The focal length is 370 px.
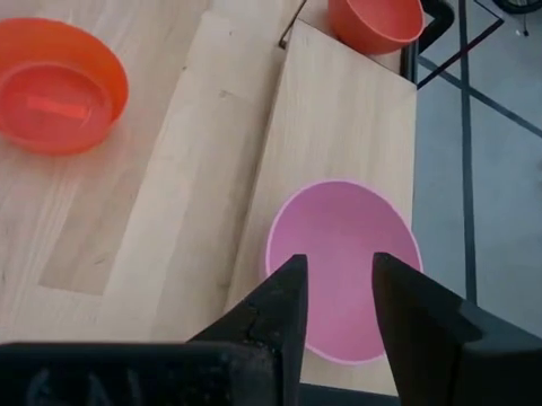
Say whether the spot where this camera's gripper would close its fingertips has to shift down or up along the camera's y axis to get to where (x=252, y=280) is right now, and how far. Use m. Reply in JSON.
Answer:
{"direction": "down", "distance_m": 0.051}

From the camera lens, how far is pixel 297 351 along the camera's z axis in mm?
78

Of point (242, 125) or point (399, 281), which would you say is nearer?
point (399, 281)

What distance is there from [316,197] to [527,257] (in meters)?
2.062

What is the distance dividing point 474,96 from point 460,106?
19.2 cm

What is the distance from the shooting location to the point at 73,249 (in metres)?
0.326

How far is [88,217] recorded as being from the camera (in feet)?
1.109

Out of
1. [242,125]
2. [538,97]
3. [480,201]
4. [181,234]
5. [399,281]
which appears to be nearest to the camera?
[399,281]

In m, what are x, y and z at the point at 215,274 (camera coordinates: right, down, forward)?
(-0.054, 0.071, 0.364)

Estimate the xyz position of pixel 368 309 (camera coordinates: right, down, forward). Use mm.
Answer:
(88, 96, 319)

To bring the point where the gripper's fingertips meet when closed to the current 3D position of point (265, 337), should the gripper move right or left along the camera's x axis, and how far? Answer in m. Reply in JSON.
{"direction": "left", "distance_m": 0.021}

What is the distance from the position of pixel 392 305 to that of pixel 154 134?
346 mm

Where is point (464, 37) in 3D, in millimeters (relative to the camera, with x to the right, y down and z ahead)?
(1250, -1069, 2243)

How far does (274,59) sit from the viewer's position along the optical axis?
473 millimetres

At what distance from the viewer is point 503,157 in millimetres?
2022

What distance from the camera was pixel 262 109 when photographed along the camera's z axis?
442mm

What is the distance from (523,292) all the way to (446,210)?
61.3cm

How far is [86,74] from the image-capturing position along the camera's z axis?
0.370m

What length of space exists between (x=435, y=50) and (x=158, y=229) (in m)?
2.225

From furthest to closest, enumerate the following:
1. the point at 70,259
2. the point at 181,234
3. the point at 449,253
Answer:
the point at 449,253
the point at 181,234
the point at 70,259

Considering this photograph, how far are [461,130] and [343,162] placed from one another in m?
1.852

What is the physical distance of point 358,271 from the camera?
0.340m

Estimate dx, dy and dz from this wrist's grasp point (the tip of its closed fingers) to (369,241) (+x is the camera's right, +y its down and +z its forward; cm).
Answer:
(7.3, 1.7, 23.0)

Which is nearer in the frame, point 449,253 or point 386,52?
point 386,52

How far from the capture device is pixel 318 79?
43.3 centimetres

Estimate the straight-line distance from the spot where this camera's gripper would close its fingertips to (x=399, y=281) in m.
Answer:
0.028

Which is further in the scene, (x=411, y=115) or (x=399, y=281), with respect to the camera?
(x=411, y=115)
